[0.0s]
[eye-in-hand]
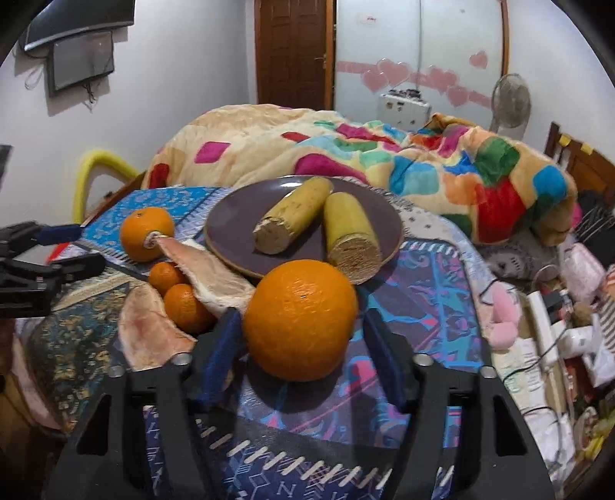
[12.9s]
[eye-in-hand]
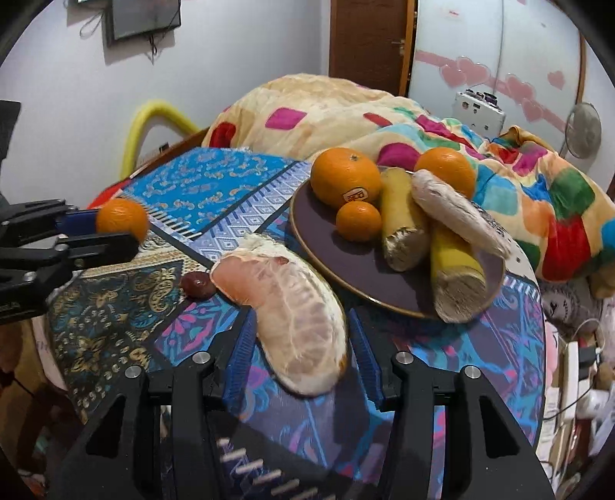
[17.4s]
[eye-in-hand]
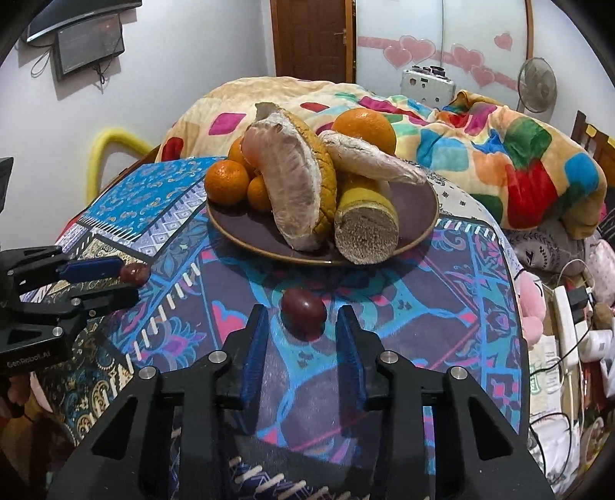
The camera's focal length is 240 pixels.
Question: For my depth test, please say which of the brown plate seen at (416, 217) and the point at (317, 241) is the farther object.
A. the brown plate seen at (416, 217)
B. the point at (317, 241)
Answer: A.

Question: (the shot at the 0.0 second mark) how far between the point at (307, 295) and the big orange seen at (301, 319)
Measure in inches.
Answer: 0.5 inches

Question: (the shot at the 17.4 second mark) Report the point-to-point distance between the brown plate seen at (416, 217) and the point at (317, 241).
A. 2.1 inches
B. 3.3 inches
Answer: B.

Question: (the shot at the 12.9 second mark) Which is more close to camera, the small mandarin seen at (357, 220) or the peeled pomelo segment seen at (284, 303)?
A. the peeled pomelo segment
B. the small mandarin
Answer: A.

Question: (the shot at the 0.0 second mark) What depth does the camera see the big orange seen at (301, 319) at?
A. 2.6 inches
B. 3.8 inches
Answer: B.

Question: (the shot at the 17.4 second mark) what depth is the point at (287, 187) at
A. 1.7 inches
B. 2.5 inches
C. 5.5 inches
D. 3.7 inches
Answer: C.

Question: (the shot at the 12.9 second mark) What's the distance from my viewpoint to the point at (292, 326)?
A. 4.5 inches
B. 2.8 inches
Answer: A.

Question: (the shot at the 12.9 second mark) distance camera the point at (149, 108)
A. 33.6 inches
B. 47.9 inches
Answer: A.

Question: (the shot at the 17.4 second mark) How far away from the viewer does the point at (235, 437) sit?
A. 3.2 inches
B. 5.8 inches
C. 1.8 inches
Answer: A.

